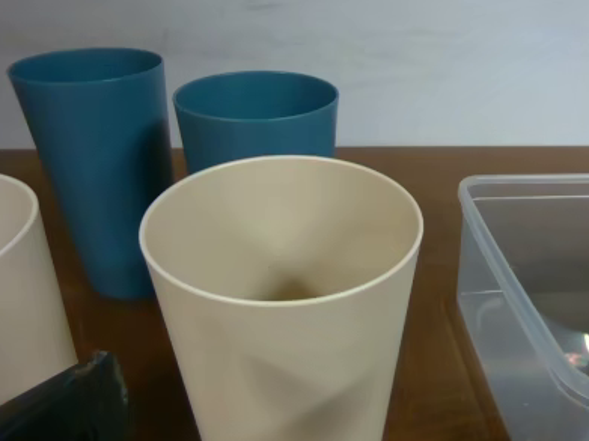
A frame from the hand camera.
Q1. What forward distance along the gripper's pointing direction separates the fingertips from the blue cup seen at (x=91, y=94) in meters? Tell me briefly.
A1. 0.207 metres along the approach axis.

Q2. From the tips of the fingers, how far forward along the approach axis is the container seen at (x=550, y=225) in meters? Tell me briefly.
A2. Something like 0.245 metres.

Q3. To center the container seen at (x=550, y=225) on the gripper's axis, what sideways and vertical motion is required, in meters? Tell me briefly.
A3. Shift 0.135 metres right and 0.100 metres down.

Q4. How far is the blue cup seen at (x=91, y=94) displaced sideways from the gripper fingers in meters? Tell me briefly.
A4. 0.158 metres left, approximately.

